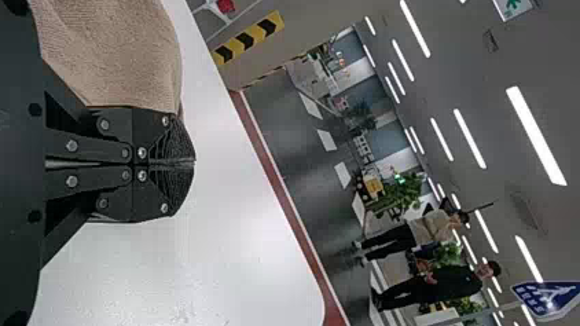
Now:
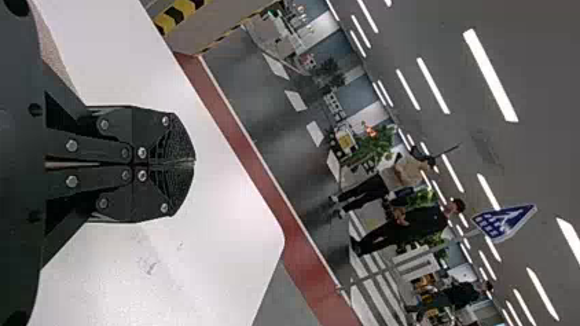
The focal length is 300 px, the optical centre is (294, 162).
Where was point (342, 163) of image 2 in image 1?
[368, 207]
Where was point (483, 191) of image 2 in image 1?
[521, 255]
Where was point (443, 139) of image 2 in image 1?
[477, 194]
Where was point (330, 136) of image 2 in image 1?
[357, 179]
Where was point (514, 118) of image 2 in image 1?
[562, 182]
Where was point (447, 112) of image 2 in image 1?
[483, 166]
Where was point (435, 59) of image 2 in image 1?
[473, 113]
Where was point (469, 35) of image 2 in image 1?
[513, 92]
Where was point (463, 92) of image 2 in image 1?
[503, 148]
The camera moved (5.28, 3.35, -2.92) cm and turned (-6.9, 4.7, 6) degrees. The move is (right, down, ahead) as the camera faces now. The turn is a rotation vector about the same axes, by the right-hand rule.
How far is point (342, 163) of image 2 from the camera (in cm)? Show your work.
In image 1: (368, 207)
Lens distortion: small
Corrected for the turn = (368, 207) rotated by (6.9, -4.7, -6) degrees = (344, 164)
Parallax in x = 344 - 342 = 2 px, too small to triangulate
Estimated depth: about 879.1 cm
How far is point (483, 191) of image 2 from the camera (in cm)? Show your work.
In image 1: (521, 255)
Lens distortion: small
Corrected for the turn = (521, 255) rotated by (6.9, -4.7, -6) degrees = (486, 192)
Parallax in x = 486 - 483 = 3 px, too small to triangulate
Estimated depth: about 663.1 cm
